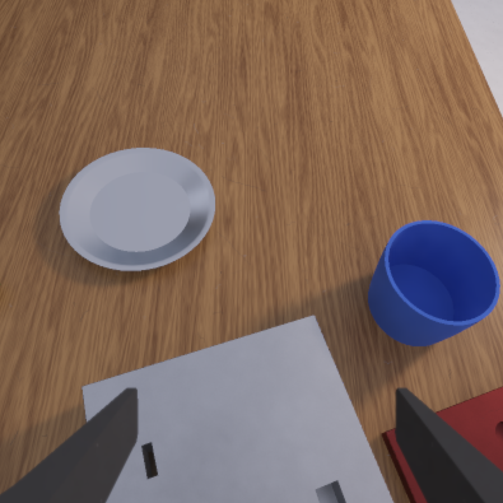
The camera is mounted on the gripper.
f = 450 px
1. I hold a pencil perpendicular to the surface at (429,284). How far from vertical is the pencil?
0°
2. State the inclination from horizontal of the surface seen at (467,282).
84°
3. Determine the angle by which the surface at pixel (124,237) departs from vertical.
90°
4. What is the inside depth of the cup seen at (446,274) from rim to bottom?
58 mm
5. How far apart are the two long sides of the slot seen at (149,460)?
6 mm
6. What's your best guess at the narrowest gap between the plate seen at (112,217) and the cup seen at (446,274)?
144 mm
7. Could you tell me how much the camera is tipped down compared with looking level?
60°
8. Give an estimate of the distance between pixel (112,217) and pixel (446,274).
293 mm
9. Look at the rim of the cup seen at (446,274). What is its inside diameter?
80 mm
